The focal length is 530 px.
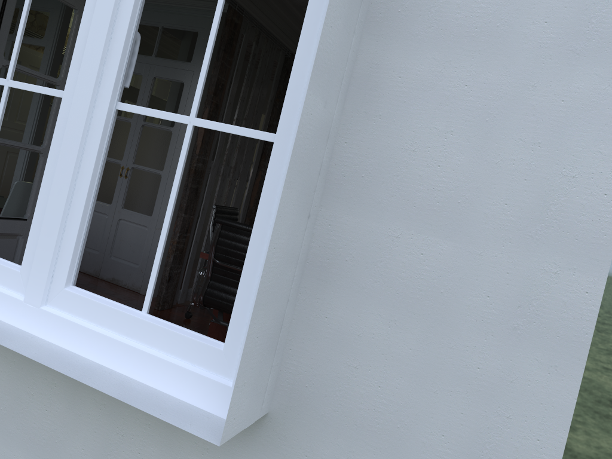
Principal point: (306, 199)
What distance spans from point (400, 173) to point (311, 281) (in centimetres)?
37

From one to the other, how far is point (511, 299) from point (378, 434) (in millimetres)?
473

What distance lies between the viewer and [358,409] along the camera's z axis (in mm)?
1346

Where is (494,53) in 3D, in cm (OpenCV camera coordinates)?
(46, -36, 130)

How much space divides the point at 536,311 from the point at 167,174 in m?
4.29

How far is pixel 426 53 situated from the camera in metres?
1.36

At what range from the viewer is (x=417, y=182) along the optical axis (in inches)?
52.8

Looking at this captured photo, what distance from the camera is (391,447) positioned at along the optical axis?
4.30ft

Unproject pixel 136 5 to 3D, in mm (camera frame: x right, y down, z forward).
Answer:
(-501, -576, 1564)

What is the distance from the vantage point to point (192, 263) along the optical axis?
5021 mm

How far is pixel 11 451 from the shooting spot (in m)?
1.74

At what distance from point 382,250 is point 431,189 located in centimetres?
20

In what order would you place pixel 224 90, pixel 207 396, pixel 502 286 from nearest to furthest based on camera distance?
1. pixel 502 286
2. pixel 207 396
3. pixel 224 90

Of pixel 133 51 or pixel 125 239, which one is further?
pixel 125 239

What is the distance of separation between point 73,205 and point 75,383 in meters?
0.57

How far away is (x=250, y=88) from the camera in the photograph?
318 inches

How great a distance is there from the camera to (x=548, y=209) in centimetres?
123

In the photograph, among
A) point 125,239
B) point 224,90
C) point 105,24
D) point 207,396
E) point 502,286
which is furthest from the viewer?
point 125,239

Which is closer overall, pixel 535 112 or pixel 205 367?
pixel 535 112

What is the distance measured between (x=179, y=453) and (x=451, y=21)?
4.59ft

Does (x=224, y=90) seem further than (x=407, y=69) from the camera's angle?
Yes

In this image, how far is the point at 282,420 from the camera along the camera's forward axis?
142cm

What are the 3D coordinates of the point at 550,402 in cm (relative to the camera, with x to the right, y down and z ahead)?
(55, 46, 120)
